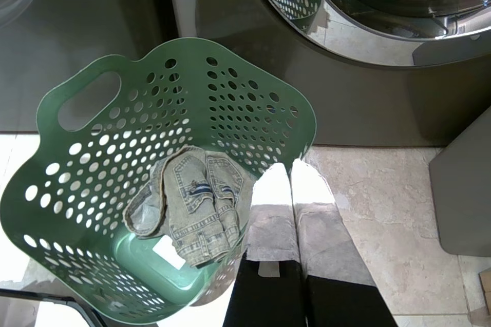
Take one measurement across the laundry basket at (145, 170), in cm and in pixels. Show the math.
Physical size ≈ 38.1 cm
Edges: (72, 288), (223, 47)
Apparent size = √((223 − 72)² + (288 − 47)²) = 284 px
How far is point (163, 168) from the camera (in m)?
0.634
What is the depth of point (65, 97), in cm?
40.0
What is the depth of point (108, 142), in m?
0.503
